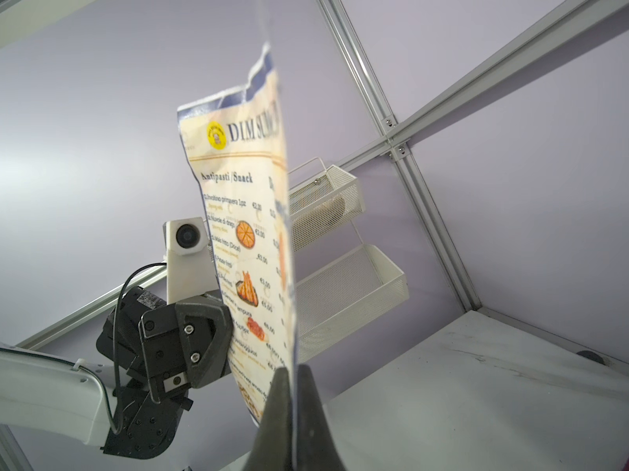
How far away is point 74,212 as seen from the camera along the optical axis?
0.511m

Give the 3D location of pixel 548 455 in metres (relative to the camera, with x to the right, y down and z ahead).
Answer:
(0.257, 0.228, 0.324)

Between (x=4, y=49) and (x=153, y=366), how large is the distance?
73.3 centimetres

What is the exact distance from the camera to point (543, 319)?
0.490 m

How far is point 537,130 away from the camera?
34.8cm

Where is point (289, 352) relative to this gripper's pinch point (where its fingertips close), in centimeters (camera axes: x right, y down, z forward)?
(-0.2, -0.5, 0.9)

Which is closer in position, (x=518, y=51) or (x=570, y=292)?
(x=518, y=51)

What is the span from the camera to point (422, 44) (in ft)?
1.415

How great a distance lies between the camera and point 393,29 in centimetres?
47.2

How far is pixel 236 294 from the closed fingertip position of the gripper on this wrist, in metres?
0.064

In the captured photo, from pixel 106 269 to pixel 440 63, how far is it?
714 millimetres

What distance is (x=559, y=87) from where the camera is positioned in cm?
30.6

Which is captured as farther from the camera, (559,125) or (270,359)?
(559,125)

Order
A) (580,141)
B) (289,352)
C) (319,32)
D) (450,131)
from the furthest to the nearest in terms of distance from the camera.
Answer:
(319,32) → (450,131) → (580,141) → (289,352)

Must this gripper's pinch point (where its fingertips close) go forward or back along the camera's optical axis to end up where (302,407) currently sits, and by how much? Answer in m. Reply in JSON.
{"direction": "back", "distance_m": 0.023}

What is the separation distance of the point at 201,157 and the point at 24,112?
68.3 cm

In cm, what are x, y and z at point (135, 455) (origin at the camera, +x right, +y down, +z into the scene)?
(-18.2, 20.8, 25.5)

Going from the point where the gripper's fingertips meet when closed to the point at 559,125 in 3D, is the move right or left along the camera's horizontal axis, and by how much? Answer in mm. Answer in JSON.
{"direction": "right", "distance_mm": 284}

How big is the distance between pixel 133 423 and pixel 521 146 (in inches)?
21.74

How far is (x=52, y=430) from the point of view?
0.244 meters

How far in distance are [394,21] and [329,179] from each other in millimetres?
274

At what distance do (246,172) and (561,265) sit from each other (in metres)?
0.487

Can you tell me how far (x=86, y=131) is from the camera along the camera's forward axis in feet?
1.672

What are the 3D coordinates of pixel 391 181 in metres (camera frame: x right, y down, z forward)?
(0.170, -0.114, 0.616)

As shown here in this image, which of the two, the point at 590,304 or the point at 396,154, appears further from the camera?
the point at 396,154

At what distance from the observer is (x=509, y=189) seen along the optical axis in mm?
425

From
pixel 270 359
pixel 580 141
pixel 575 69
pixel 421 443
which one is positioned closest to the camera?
pixel 270 359
